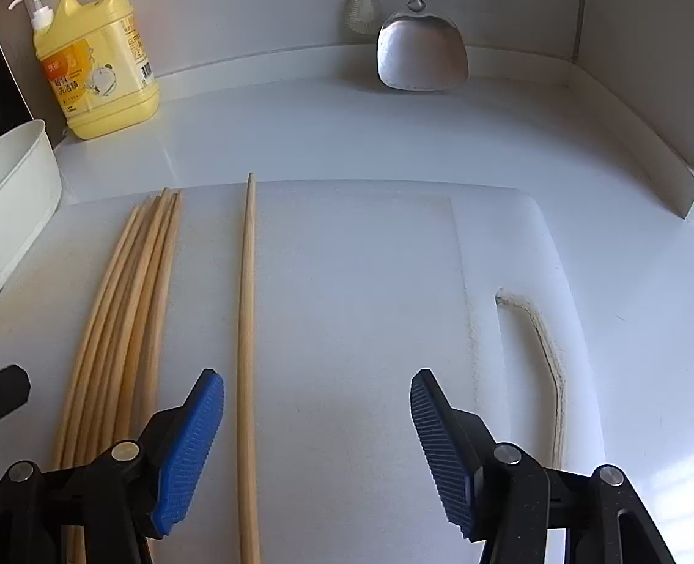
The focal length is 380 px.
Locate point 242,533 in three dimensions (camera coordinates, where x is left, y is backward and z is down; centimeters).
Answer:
(3.7, -11.1, 9.2)

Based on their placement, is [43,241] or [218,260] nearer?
[218,260]

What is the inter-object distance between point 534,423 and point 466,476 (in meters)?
0.087

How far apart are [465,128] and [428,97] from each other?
0.251 ft

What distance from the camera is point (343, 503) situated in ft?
0.397

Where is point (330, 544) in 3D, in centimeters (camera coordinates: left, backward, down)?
(0.4, -11.1, 9.4)

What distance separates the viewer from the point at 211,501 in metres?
0.121

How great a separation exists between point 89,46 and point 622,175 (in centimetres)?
57.3

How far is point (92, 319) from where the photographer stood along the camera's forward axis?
175mm

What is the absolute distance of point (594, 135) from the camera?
0.309 meters

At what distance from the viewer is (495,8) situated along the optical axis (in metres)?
0.343

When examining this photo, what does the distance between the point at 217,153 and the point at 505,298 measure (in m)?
0.262

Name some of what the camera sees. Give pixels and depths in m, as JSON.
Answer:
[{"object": "cutting board", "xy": [346, 254], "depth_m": 0.201}, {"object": "dish soap bottle", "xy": [98, 58], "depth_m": 0.313}, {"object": "table", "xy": [315, 131], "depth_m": 0.313}, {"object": "single chopstick", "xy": [246, 364], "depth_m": 0.159}, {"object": "spatula", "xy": [422, 46], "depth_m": 0.322}]

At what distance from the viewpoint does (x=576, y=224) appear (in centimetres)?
22.3

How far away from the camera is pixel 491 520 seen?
0.062 meters

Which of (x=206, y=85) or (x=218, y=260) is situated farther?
(x=206, y=85)

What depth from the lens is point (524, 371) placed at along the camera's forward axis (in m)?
0.152

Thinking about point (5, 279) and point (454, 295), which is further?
point (5, 279)
